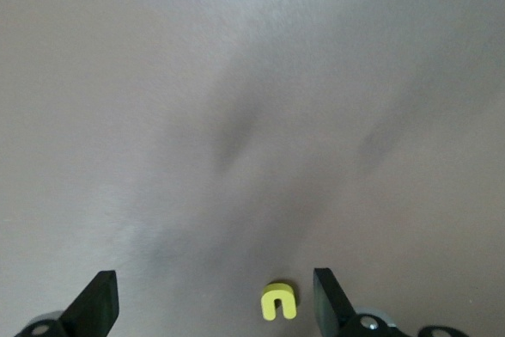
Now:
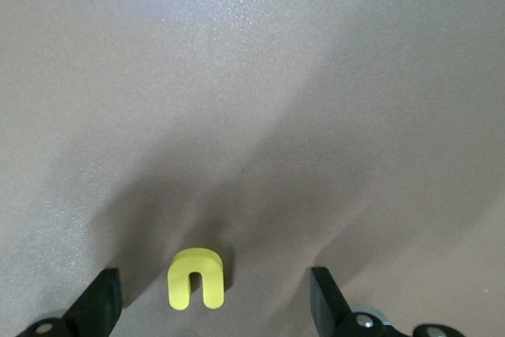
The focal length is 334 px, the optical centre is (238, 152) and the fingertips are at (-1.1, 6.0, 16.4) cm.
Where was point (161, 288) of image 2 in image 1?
[257, 308]
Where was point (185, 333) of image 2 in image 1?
[273, 332]
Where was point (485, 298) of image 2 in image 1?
[470, 306]
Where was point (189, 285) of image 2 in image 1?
[274, 306]
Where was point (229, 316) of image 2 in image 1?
[300, 322]
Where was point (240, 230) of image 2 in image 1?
[302, 271]
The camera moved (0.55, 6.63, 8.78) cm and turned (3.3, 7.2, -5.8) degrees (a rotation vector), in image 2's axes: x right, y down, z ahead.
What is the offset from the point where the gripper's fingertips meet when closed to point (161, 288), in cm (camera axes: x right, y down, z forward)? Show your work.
Match in image 1: (257, 308)
Lens distortion: small
Without the rotation = (257, 308) rotated by (-3.3, -7.2, 5.8) degrees = (198, 332)
Disparity in y = 332 - 288 = 44 px
Pixels from centre = 332 - 152 = 180 px
Depth = (focal length · move down - pixels from centre · move ahead) / disparity = (334 · 6.63 - 180 · 8.78) / 44 = (2214.42 - 1580.4) / 44 = 634.02 / 44 = 14.4 cm
Right of the camera = (x - centre x) · depth / focal length = (161 - 238) · 14.4 / 334 = -3.3 cm
Down from the camera = (y - centre y) · depth / focal length = (288 - 152) · 14.4 / 334 = 5.9 cm
From the fingertips = (right, down, depth) - fingertips = (-3.3, 5.9, 14.4) - (-1.1, 6.0, 16.4) = (-2.2, -0.1, -2.0) cm
Would closing now pinch that exact spot? maybe
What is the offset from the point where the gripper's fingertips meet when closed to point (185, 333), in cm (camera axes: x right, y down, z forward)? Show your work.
Match in image 1: (273, 332)
Lens distortion: small
Without the rotation = (273, 332) rotated by (-3.3, -7.2, 5.8) degrees = (212, 358)
Disparity in x = 212 - 185 = 27 px
Pixels from centre = 212 - 238 = -26 px
Depth = (focal length · move right - pixels from centre · move ahead) / disparity = (334 · 0.55 - (-26) · 8.78) / 27 = (183.7 - (-228.28)) / 27 = 411.98 / 27 = 15.3 cm
Right of the camera = (x - centre x) · depth / focal length = (185 - 238) · 15.3 / 334 = -2.4 cm
Down from the camera = (y - centre y) · depth / focal length = (333 - 152) · 15.3 / 334 = 8.3 cm
From the fingertips = (right, down, depth) - fingertips = (-2.4, 8.3, 15.3) - (-1.1, 6.0, 16.4) = (-1.3, 2.3, -1.1) cm
Would closing now pinch that exact spot? no
